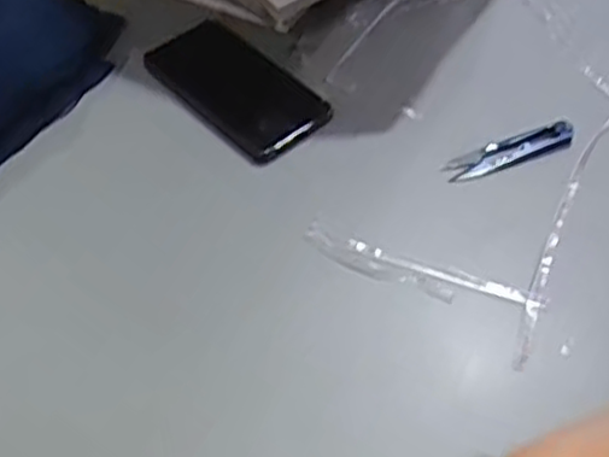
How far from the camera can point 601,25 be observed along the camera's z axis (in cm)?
72.3

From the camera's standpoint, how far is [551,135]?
0.62m

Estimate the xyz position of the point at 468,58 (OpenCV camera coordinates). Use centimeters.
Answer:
(14.2, -14.8, 72.5)

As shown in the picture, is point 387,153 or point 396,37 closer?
point 387,153

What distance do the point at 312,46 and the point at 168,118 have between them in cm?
14.3

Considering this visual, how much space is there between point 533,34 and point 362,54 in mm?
156

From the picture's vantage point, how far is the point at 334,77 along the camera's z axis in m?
0.69

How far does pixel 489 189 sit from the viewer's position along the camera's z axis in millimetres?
620

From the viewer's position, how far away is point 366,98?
676 millimetres

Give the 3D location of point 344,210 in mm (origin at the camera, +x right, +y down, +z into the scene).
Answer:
(31, -14, 653)

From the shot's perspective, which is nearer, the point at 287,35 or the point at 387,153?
the point at 387,153

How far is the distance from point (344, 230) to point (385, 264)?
9.8 centimetres

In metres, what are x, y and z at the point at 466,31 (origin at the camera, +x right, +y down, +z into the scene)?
(0.142, -0.173, 0.734)

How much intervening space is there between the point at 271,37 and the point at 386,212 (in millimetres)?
193

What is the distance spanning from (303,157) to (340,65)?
10.2 centimetres

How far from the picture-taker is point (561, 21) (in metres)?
0.73

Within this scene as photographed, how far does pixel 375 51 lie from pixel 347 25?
3.8 cm

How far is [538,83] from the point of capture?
28.24 inches

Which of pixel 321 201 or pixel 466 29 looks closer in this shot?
pixel 321 201

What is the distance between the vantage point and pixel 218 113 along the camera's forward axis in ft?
2.20

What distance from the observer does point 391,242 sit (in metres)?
0.65
